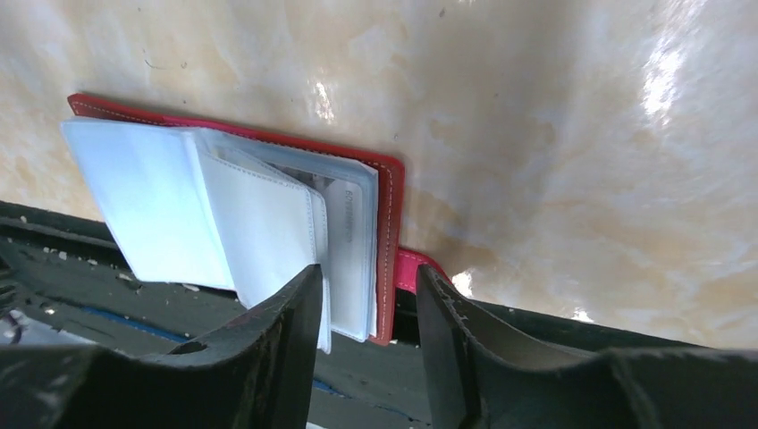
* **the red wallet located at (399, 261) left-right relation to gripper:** right
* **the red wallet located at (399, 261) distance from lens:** 159 mm
